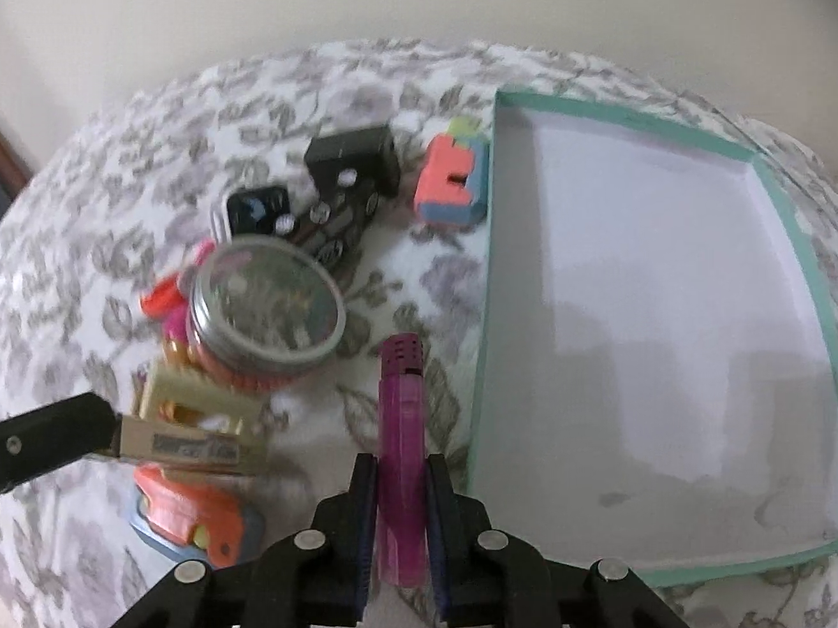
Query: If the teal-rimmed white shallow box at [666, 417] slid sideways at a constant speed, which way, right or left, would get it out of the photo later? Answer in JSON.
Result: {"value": "left"}
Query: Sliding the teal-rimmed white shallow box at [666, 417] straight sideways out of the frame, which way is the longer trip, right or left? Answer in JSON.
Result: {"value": "left"}
